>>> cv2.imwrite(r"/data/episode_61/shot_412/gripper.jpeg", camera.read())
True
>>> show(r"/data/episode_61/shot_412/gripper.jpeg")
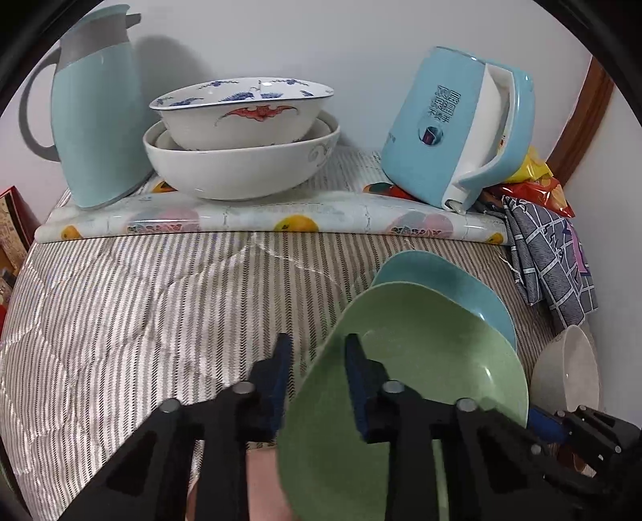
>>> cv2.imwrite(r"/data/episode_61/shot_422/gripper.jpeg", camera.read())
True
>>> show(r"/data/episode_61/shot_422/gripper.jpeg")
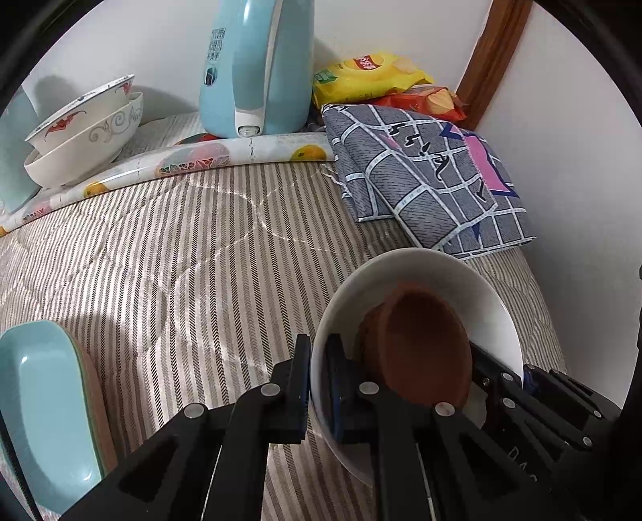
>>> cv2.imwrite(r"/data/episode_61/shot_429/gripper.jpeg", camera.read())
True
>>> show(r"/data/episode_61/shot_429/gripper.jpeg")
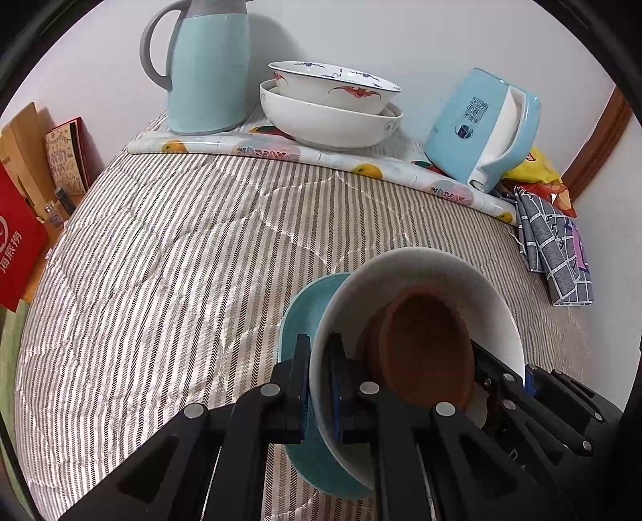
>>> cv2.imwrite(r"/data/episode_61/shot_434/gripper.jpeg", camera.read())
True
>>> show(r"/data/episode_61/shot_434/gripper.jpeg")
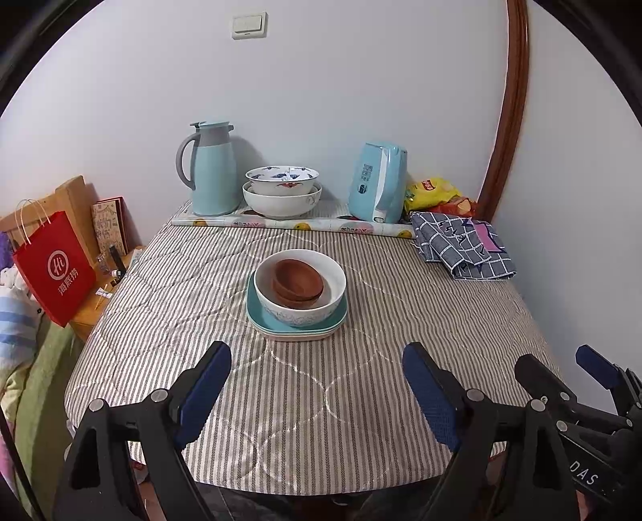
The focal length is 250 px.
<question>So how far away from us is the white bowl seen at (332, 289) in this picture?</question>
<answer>341 mm</answer>
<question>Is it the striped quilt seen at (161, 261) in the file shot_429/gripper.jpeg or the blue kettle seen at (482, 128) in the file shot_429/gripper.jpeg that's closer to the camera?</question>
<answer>the striped quilt</answer>
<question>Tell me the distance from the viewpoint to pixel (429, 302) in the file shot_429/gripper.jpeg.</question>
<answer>116 mm</answer>
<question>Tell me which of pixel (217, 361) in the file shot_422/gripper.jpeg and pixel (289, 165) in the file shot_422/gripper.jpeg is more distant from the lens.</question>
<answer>pixel (289, 165) in the file shot_422/gripper.jpeg</answer>
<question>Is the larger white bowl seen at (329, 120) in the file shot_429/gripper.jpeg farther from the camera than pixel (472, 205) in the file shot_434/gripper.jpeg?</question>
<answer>no</answer>
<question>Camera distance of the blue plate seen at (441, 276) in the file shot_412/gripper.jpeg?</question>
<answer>191 mm</answer>
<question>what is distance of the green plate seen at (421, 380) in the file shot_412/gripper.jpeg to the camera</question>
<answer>128 mm</answer>
